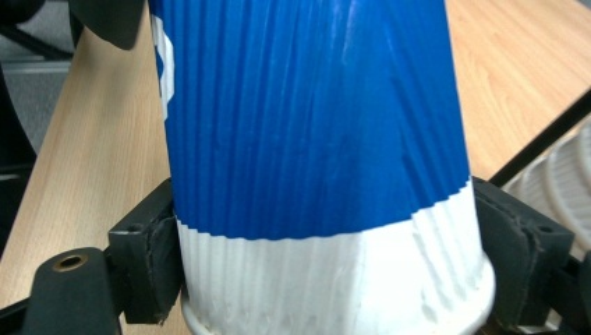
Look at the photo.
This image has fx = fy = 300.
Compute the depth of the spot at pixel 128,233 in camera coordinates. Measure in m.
0.060 meters
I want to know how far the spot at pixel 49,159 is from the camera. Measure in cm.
18.0 centimeters
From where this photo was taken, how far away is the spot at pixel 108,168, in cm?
18.1 centimeters
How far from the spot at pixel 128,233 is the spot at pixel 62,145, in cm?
17.1 centimeters
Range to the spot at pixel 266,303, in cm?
5.7 centimeters
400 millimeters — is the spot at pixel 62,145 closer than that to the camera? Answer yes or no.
yes
